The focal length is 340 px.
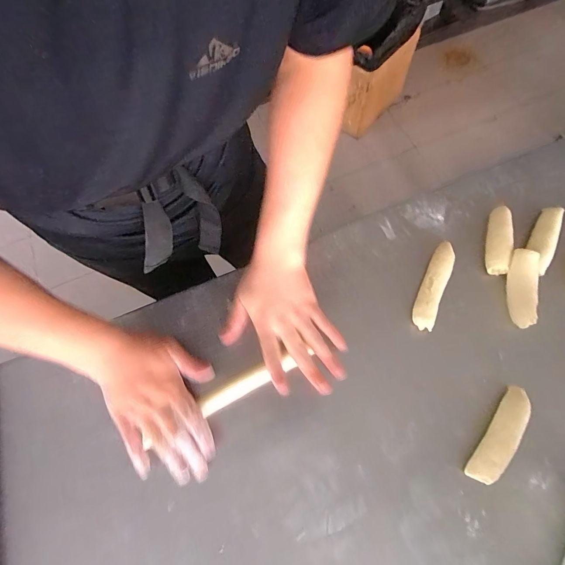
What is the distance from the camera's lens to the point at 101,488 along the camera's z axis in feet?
1.40

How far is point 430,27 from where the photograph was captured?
210.3 centimetres

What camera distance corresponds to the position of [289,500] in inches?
15.66

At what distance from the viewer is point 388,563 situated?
0.38 metres

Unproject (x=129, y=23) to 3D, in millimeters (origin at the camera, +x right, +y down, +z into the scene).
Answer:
(-88, -148, 193)

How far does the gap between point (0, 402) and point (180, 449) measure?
284mm

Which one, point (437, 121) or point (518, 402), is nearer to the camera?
point (518, 402)

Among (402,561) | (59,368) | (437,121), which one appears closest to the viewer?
(402,561)

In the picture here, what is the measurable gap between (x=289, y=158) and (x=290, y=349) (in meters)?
0.24

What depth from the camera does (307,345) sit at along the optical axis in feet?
1.47

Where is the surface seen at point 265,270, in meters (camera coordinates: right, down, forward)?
(-0.023, -0.017, 0.452)

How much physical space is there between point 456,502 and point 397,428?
9.8cm

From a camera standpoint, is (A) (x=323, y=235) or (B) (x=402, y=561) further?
(A) (x=323, y=235)

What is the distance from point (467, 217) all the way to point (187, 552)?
23.65 inches

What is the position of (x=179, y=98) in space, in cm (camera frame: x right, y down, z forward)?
(-7.6, -13.6, 24.9)

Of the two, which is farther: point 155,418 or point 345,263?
point 345,263

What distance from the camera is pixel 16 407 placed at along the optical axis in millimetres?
471

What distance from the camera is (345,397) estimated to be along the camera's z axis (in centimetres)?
44.7

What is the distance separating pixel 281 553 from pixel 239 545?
0.05 m

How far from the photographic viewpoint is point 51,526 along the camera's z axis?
16.34 inches

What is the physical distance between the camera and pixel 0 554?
1.322ft

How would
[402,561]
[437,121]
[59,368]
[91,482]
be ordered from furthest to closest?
[437,121] → [59,368] → [91,482] → [402,561]

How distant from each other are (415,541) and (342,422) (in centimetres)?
14.5
